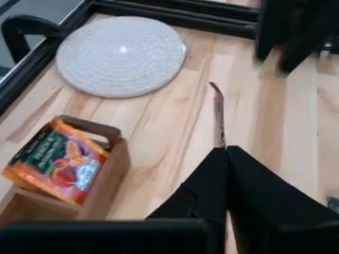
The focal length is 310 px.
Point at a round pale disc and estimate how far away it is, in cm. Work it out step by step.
Position in the image: (122, 54)
Opposite edges: (55, 57), (185, 57)
Span in pixels = 185 − 55 = 130 px
Real span ≈ 19.6 cm
Distance = focal length × real span / span in pixels = 310 × 19.6 / 130 = 46.7 cm
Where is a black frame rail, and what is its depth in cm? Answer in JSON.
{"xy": [180, 12], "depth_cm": 55.6}
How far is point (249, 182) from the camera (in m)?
0.077
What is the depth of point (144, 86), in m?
0.435
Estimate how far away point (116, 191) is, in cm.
32.7
